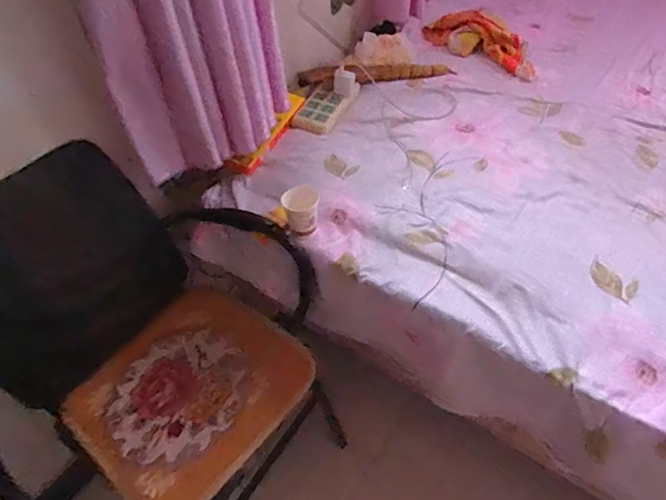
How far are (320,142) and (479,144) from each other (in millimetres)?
382

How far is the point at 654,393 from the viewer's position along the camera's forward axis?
0.74 meters

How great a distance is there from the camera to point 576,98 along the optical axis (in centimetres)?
127.9

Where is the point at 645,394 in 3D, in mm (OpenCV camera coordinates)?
(477, 219, 737)

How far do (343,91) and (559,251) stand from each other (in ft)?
2.21

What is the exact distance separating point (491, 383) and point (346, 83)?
808 mm

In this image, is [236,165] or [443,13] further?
[443,13]

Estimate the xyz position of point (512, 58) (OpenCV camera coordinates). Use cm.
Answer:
(51.8, -55.1, 138.5)

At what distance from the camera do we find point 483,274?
0.90 meters

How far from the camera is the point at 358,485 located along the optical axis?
123.9 cm

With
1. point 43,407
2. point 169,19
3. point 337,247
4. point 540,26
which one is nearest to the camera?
point 169,19

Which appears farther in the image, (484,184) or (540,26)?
(540,26)

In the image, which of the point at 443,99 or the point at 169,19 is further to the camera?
the point at 443,99

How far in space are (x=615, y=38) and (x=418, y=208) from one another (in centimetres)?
98.1

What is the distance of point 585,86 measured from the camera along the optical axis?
1.31m

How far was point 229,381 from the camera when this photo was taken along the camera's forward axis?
3.438 ft

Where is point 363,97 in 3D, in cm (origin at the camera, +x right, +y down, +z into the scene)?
(8.1, -39.2, 125.6)

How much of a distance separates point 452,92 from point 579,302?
70.8 centimetres

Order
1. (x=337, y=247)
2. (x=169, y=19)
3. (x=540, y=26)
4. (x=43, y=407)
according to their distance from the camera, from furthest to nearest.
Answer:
(x=540, y=26), (x=43, y=407), (x=337, y=247), (x=169, y=19)

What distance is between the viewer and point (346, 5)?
1.40 meters

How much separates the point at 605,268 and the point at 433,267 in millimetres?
305

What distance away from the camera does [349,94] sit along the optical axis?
1.27 m

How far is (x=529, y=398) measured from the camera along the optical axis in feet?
3.02
